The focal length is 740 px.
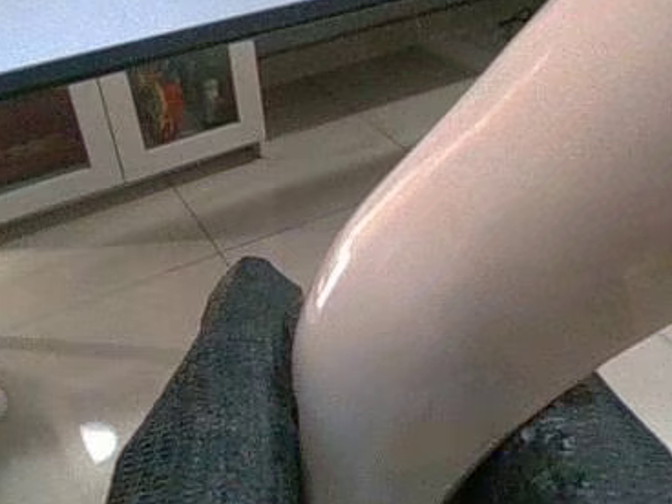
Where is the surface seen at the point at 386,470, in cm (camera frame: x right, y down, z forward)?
(0.4, 2.0, 6.8)

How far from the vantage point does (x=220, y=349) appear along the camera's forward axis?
2.73 inches

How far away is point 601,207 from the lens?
57 millimetres

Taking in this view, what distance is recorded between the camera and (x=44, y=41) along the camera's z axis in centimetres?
56.5

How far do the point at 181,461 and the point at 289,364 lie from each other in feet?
0.058

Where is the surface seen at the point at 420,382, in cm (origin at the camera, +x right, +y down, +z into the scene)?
(0.7, 1.1, 6.3)

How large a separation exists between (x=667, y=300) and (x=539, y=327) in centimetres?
1.0

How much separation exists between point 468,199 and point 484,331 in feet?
0.035

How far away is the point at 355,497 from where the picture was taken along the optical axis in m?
0.071

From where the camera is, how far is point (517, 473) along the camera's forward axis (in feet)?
0.205

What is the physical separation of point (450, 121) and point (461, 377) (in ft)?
0.073

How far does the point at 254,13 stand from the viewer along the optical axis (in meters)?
0.581

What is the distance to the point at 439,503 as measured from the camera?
7.1 centimetres

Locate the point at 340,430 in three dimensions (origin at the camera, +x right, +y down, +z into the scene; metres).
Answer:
(0.000, 0.016, 0.068)

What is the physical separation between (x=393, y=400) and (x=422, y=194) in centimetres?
1.8

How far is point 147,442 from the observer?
61mm

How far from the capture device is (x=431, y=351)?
0.204 ft
